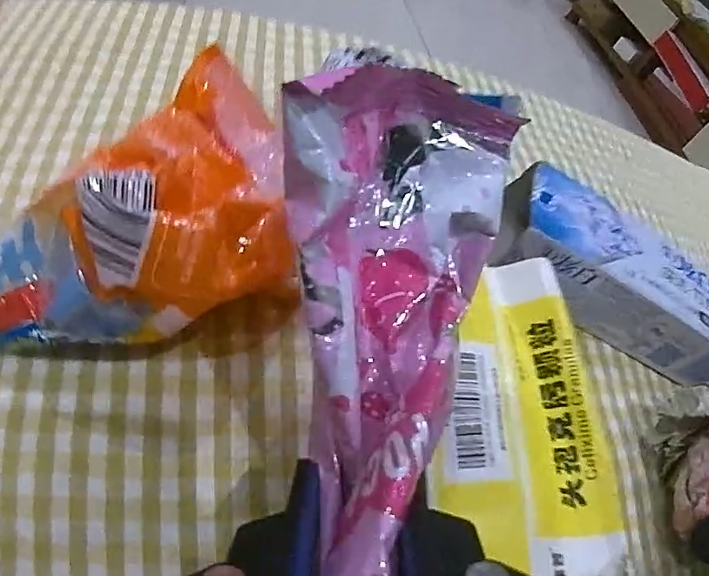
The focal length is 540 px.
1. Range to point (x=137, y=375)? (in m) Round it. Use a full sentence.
From where the picture was taken, point (x=137, y=375) is about 0.15 m away.
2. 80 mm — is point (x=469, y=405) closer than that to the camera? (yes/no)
No.
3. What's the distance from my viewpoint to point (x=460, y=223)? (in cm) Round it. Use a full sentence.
Relative to the camera, point (x=460, y=223) sits at a depth of 12 cm.
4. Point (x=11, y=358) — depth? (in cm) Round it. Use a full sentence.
The estimated depth of point (x=11, y=358) from the camera is 14 cm.
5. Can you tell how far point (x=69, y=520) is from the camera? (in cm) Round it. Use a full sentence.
From the viewpoint of this photo, point (x=69, y=520) is 12 cm away.
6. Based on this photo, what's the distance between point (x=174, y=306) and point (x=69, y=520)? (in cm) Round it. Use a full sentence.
The Euclidean distance from point (x=174, y=306) to point (x=69, y=520) measures 7 cm.
